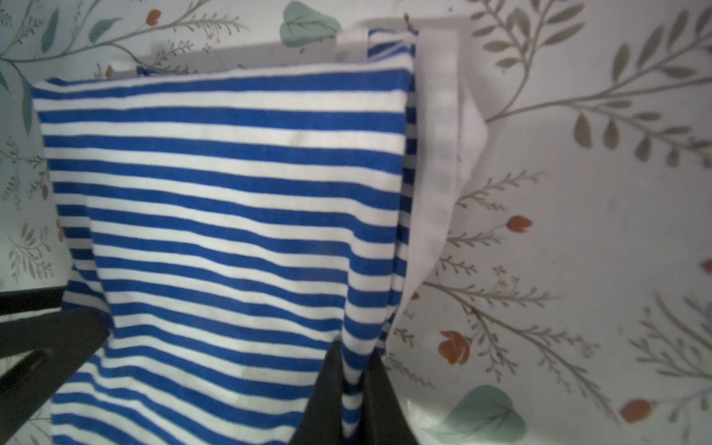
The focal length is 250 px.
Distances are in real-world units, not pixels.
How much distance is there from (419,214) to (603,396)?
3.09 inches

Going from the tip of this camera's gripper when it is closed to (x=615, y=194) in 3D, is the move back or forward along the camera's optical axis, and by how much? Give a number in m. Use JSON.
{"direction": "back", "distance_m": 0.017}

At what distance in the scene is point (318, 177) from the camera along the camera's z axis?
0.09 metres

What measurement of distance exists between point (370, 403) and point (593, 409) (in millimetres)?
75

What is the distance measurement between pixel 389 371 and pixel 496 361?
3.9 cm

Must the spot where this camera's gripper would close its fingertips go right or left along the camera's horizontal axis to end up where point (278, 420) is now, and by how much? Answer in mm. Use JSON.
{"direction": "left", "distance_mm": 31}

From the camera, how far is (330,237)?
93 mm

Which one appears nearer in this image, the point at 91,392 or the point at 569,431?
the point at 569,431

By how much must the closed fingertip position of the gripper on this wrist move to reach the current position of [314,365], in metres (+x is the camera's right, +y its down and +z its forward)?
(-0.015, 0.008, 0.010)

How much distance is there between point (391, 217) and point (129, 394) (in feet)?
0.50

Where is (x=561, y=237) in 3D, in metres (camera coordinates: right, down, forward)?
(0.068, 0.007, 0.081)

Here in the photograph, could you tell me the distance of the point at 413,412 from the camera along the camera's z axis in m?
0.10

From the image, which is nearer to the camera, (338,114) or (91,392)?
(338,114)

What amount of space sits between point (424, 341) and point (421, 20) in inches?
4.47

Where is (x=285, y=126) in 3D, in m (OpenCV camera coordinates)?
(-0.024, -0.030, 0.087)

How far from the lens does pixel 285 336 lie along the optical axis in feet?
0.34

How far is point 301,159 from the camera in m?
0.09

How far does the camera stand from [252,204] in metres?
0.10

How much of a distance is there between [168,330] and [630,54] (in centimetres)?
19.8

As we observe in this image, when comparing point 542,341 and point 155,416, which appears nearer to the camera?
point 542,341

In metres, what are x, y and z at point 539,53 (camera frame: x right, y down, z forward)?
(0.061, -0.050, 0.082)

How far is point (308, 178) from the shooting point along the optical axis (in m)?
0.09

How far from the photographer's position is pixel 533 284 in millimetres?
84

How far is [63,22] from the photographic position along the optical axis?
16.5 centimetres

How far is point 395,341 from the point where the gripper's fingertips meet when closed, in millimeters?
19
